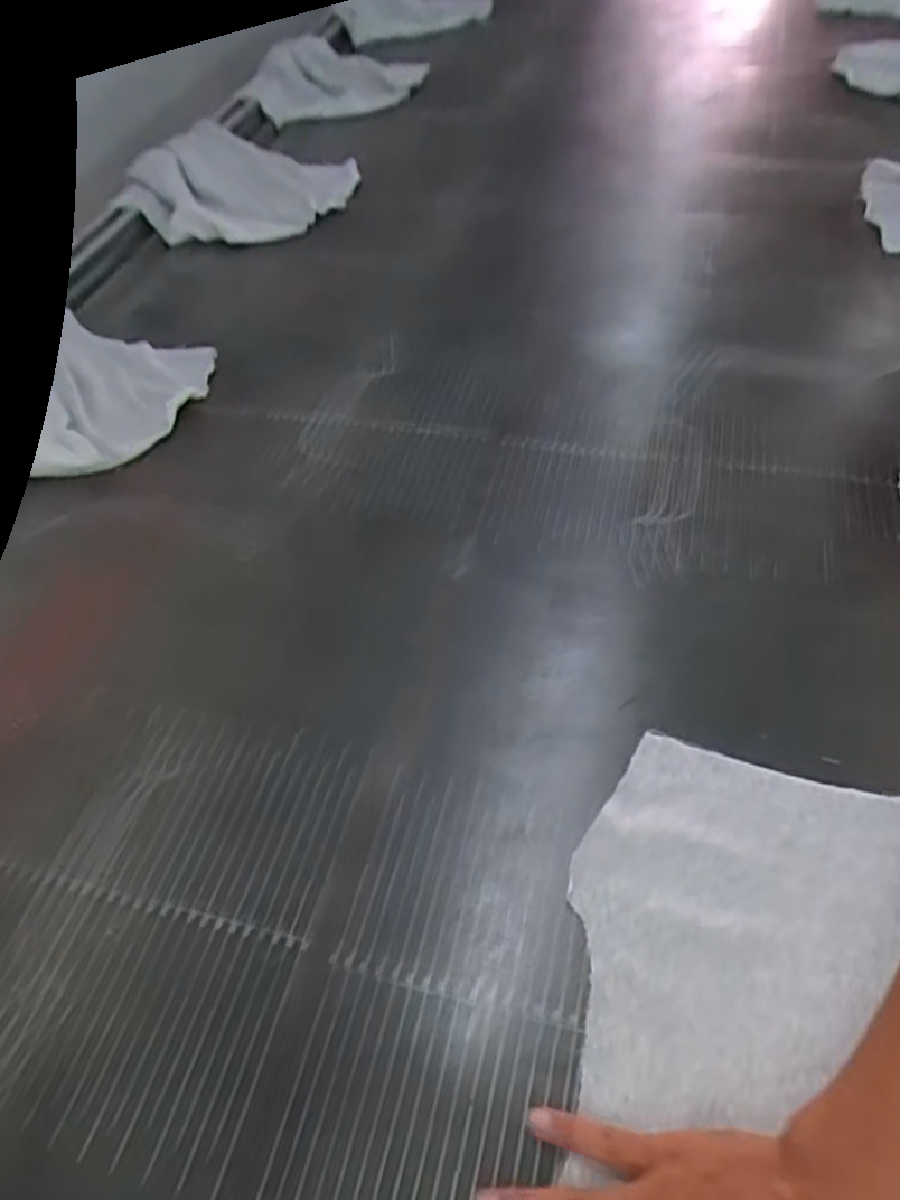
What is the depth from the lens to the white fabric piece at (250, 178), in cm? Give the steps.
Edges: (141, 154), (342, 210)
True span across the line of sight: about 30.3 cm
Apparent span = sqrt((342 - 141)^2 + (210 - 154)^2) = 209 px
Focal length: about 800 px
Distance = focal length * true span / apparent span = 800 * 30.3 / 209 = 116.0 cm
